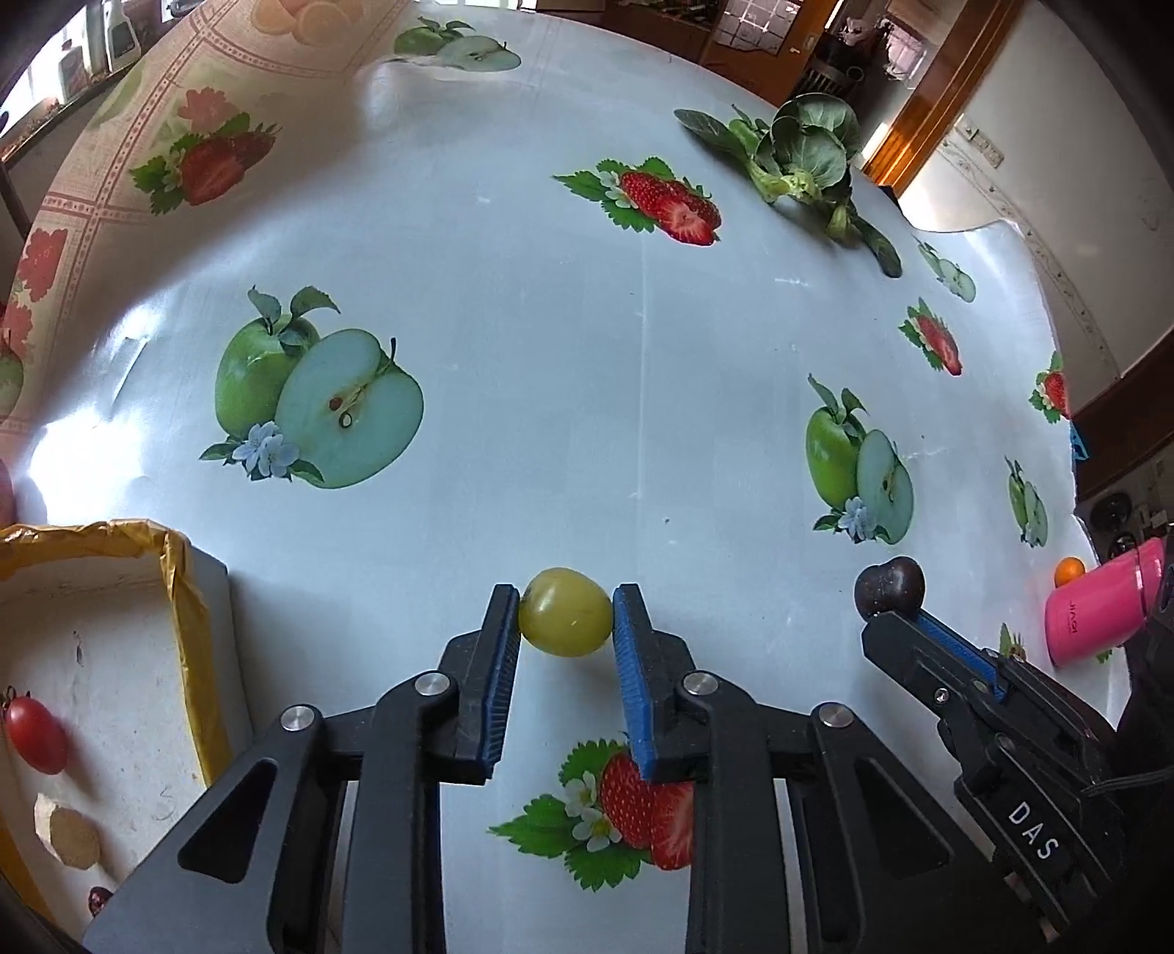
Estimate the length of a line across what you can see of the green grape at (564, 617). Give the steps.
Real span ≈ 2.3 cm
Opposite edges: (551, 654), (581, 574)
Apparent span = sqrt((581 - 551)^2 + (654 - 574)^2) = 85 px
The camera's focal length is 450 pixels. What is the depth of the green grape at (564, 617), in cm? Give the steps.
Depth = focal length * real span / apparent span = 450 * 2.3 / 85 = 12.2 cm
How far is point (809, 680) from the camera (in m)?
0.151
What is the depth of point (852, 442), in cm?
19.3
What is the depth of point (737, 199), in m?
0.224
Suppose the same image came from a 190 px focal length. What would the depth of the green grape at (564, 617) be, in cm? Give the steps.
Depth = focal length * real span / apparent span = 190 * 2.3 / 85 = 5.1 cm
